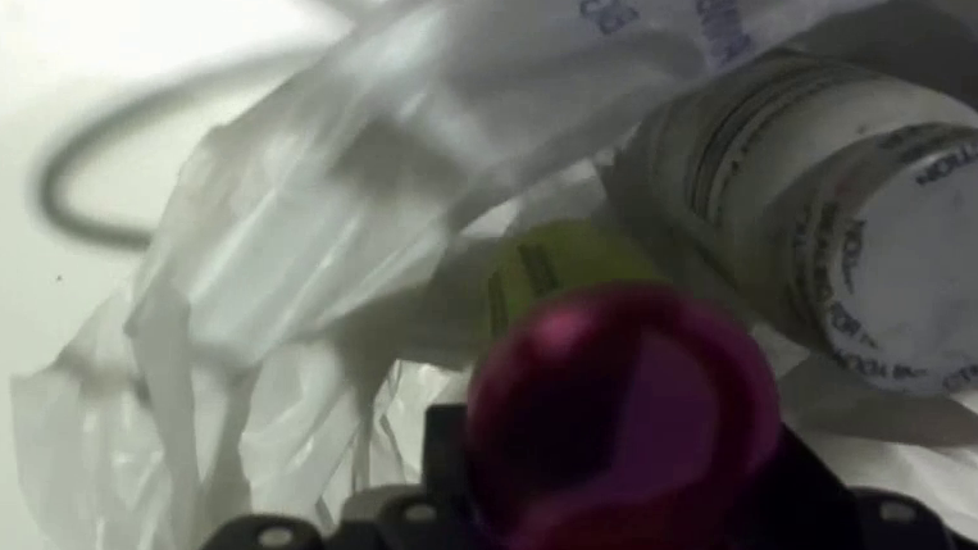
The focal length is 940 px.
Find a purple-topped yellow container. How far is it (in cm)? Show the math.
Location: (621, 431)
Edges: (491, 349), (732, 512)
Size in the image = √((732 - 491)² + (512 - 349)²) = 291 px
Real size ≈ 4.6 cm
Distance from the camera = focal length · real size / size in the image = 940 · 4.6 / 291 = 14.9 cm
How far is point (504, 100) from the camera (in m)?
0.143
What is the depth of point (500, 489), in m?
0.146
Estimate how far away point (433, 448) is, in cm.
14.7
